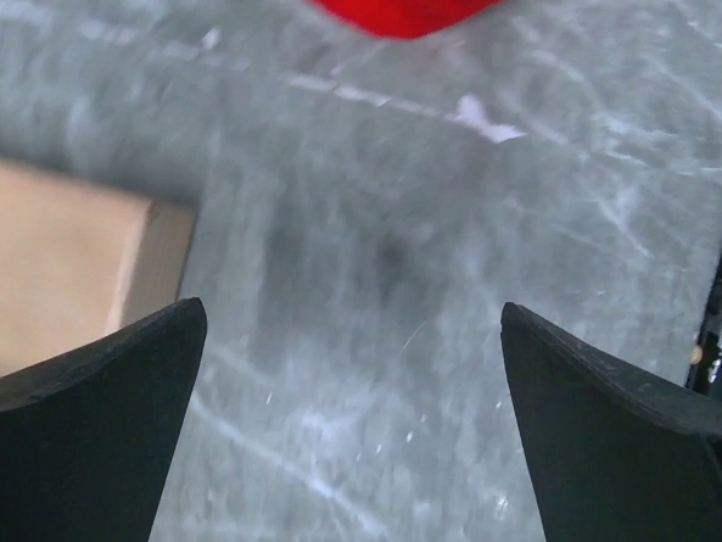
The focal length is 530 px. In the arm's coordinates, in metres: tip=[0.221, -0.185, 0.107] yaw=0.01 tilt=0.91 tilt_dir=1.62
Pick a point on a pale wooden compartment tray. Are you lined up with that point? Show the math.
Pale wooden compartment tray: pixel (17, 258)
Where the gripper would land if it went straight down: (369, 294)
Error right in the image ≈ -0.167 m
Error up in the image ≈ 0.015 m
Image right, in the arm's axes = (cos(yaw), sin(yaw)) = (cos(0.01), sin(0.01)) = (1.000, 0.010)
Image up, in the arm's axes = (-sin(yaw), cos(yaw)) = (-0.010, 1.000)
Move = error right · image right + error up · image up = -0.167 · (1.000, 0.010) + 0.015 · (-0.010, 1.000) = (-0.167, 0.013) m
Target = tip + move = (0.221, -0.185) + (-0.167, 0.013) = (0.054, -0.172) m
Length of the move = √((-0.167)² + 0.013²) = 0.168 m
Lined up (within 0.02 m)? 0.168 ≥ 0.02, so no
